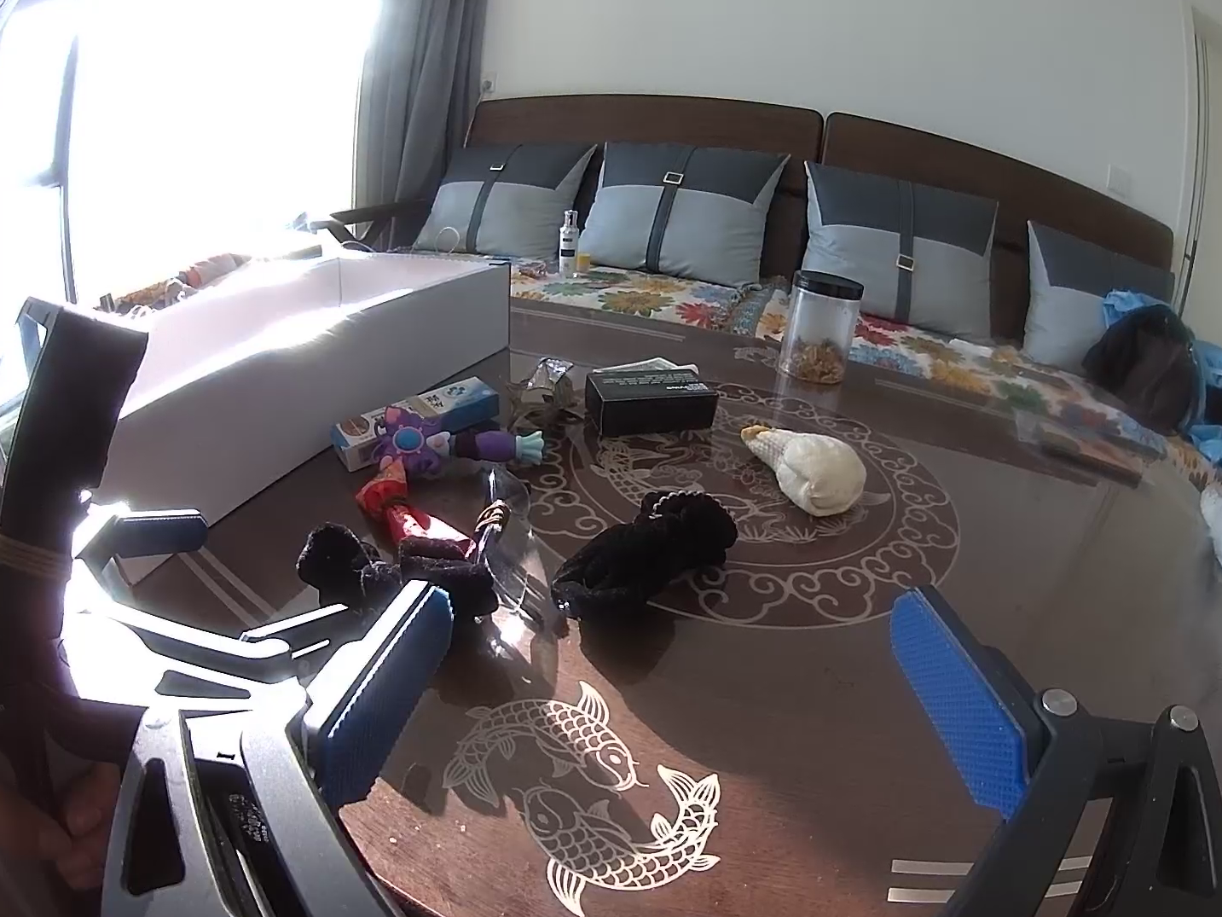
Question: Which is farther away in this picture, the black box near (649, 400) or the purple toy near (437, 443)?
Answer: the black box

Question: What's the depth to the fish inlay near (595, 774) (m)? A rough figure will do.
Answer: 0.18 m

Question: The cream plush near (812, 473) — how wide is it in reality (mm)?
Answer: 51 mm

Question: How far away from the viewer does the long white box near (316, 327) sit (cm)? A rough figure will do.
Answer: 32 cm

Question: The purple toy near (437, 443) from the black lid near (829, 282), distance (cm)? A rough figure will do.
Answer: 44 cm

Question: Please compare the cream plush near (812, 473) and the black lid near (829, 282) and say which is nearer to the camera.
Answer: the cream plush

